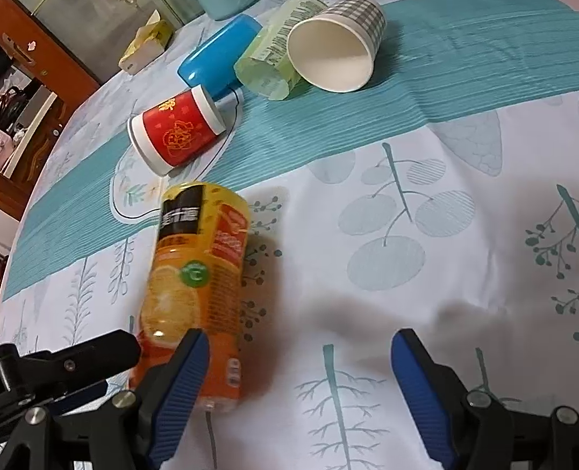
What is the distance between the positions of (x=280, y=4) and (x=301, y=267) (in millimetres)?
456

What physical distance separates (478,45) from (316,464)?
0.334 metres

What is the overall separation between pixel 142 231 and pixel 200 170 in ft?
0.263

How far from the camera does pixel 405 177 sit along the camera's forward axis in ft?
0.639

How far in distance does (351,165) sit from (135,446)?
20.2 cm

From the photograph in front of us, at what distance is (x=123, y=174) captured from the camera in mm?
367

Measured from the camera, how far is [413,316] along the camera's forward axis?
15.5 centimetres

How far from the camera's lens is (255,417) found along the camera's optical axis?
16.5cm

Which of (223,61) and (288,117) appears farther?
(223,61)

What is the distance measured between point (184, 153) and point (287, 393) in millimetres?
226

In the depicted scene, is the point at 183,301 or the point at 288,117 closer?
the point at 183,301

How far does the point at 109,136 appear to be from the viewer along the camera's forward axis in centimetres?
47.1

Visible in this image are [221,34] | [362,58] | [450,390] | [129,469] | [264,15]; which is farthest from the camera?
[264,15]

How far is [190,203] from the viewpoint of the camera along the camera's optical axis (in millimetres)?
181

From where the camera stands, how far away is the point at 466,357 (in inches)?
5.23

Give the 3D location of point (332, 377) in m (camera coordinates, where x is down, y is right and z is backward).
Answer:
(0.074, 0.022, -0.158)

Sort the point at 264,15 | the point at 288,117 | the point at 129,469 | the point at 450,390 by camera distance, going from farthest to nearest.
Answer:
1. the point at 264,15
2. the point at 288,117
3. the point at 450,390
4. the point at 129,469

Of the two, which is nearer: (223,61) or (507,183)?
(507,183)

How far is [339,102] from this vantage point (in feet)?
0.835

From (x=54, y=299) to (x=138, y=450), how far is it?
1.234ft

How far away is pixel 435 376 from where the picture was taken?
84mm

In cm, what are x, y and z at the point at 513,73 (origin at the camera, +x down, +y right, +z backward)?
(-13.0, 17.4, -19.2)

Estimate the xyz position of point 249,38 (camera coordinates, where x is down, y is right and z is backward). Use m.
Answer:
(-0.206, -0.043, -0.299)
